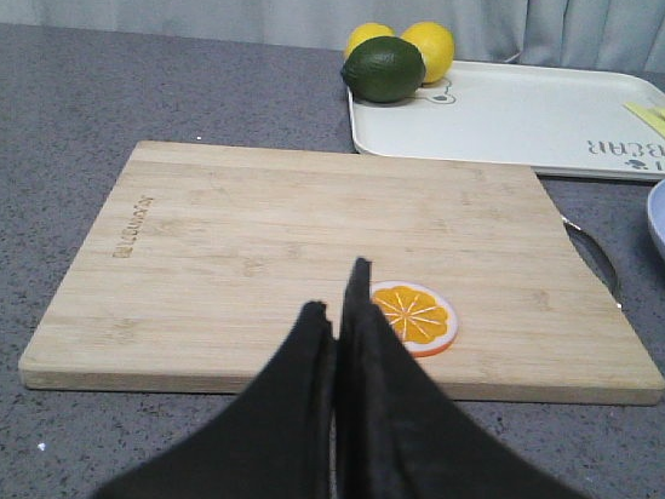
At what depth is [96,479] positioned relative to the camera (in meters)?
0.271

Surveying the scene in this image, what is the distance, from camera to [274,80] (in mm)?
664

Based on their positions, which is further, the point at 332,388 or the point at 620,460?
the point at 620,460

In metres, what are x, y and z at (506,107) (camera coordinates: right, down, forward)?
(0.194, -0.158, 0.648)

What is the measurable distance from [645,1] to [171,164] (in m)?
0.650

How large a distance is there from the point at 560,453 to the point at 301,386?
0.256 m

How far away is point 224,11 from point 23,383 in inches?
22.47

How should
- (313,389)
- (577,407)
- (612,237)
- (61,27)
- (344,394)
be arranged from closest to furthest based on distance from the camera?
1. (313,389)
2. (344,394)
3. (577,407)
4. (612,237)
5. (61,27)

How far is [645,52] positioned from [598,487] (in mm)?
701

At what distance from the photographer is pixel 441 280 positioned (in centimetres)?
37.3

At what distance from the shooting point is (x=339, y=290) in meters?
0.358

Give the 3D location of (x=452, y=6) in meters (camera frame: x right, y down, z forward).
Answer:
(0.155, -0.313, 0.747)

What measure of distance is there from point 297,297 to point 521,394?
0.436ft

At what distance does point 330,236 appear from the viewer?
39.9 centimetres

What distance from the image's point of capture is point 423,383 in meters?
0.085

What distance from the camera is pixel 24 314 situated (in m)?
0.345

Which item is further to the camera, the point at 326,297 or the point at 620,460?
the point at 326,297

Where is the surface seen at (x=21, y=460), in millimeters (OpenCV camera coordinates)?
(-137, 93, 274)

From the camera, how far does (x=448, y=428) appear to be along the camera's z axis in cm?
7.3

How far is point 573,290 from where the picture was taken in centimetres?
37.6

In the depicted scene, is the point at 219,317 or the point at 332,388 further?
the point at 219,317

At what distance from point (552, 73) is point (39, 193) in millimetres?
596

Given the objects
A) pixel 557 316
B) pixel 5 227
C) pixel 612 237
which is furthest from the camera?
pixel 612 237
